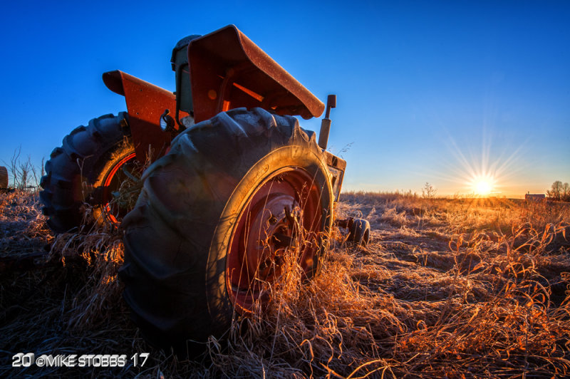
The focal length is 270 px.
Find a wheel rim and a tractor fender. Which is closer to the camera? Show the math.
Wheel rim: pixel (273, 234), depth ≈ 170.7 cm
Tractor fender: pixel (144, 112), depth ≈ 221.6 cm
Depths: 170.7 < 221.6
Closer to the camera: wheel rim
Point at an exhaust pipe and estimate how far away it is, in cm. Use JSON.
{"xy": [326, 122], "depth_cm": 327.6}
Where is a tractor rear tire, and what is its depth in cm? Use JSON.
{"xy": [222, 221], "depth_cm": 125.4}
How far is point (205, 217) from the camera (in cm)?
121.0
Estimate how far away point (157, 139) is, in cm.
229.4
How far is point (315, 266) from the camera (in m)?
2.003
